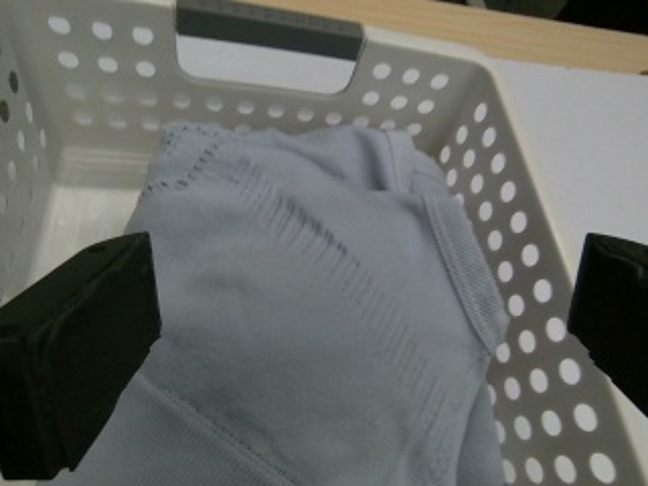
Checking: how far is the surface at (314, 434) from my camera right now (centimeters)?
12.8

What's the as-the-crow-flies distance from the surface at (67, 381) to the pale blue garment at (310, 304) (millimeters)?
85

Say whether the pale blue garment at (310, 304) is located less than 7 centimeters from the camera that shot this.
no

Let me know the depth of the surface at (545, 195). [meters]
0.167

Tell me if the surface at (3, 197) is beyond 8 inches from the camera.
no

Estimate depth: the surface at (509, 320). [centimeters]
17.8

